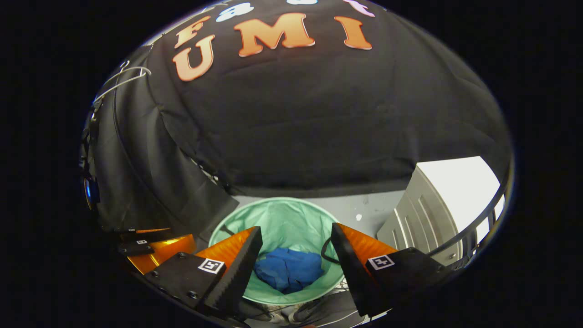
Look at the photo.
Which is closer to where the photo was taken from, point (212, 107) or point (186, 219)?
point (212, 107)

What's the z-distance of point (262, 164) from the camera?
around 38.9in

Taking point (231, 121) as the reference, how far behind it is point (294, 176) in depth?
around 12.5in

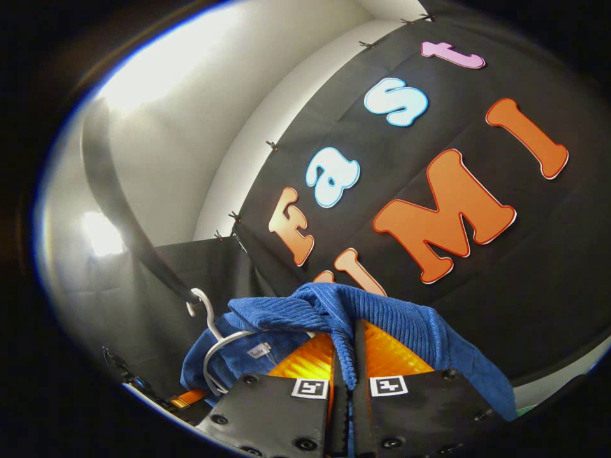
Which is closer to where the photo was taken from, point (298, 257) or point (340, 301)?
point (340, 301)

What's the z-distance of point (519, 245) from the camera?
around 13.6in

Taking point (386, 367) as the reference, how far behind it is point (428, 105) in depth?
around 16.0in

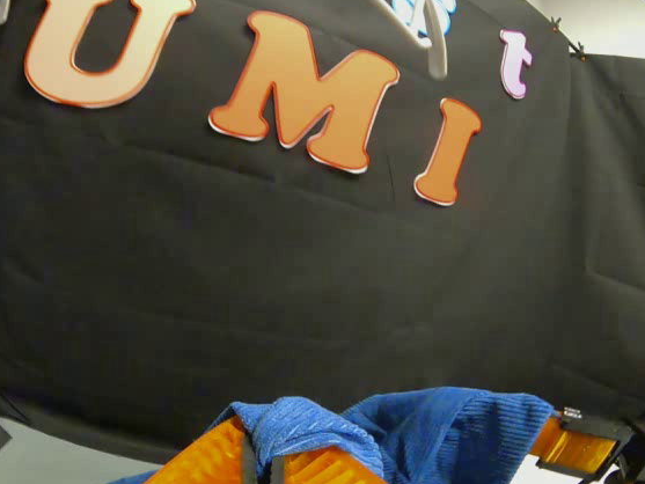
What's the z-distance of point (232, 258) from the camera?
around 29.1in

Taking point (110, 20) as the reference, how far behind it is point (517, 314) in depth?
around 16.6in

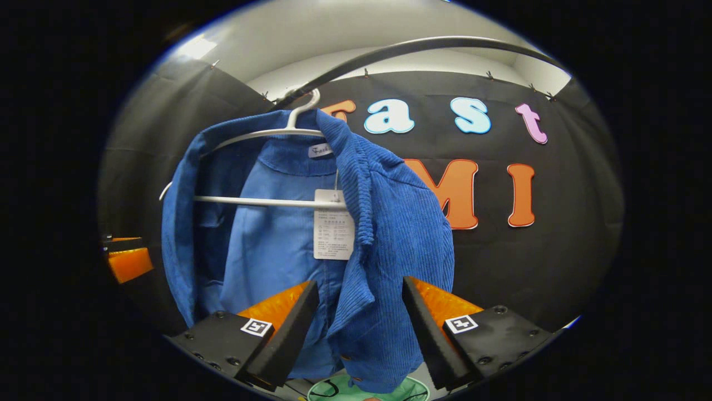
What's the z-distance of point (493, 172) from the camera?
around 24.1in

